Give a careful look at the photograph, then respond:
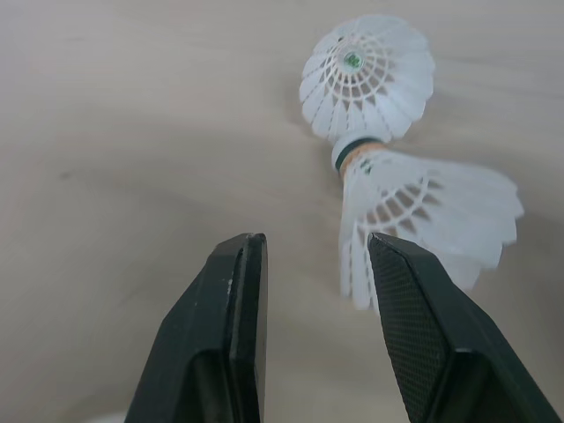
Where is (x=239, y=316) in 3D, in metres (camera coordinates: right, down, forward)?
(-0.008, 0.019, 0.063)

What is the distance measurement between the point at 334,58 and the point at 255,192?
0.280ft

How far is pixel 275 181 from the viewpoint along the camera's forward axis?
0.158m

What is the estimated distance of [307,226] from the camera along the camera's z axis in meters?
0.145

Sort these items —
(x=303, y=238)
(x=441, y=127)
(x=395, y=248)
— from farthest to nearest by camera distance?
(x=441, y=127)
(x=303, y=238)
(x=395, y=248)

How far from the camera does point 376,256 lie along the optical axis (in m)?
0.093

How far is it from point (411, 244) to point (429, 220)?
5.5cm

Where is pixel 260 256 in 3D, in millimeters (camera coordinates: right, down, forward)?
(-5, 10, 82)

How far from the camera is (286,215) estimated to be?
0.147 metres

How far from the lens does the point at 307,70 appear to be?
0.182m

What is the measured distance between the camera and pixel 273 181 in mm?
159

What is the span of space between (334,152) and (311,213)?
0.036 metres

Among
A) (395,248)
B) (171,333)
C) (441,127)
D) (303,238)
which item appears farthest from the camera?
(441,127)

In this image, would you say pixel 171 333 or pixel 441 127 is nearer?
pixel 171 333

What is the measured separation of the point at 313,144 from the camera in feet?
0.574

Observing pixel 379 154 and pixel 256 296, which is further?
pixel 379 154

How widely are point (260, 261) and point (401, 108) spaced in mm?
131

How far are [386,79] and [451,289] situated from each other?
0.448 feet

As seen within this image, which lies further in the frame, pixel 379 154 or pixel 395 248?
pixel 379 154

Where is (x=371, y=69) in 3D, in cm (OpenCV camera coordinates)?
(4.6, -7.4, 17.4)

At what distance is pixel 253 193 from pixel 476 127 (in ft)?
0.405

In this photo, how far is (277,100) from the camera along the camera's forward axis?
0.194 metres

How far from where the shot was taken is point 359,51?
0.176 meters
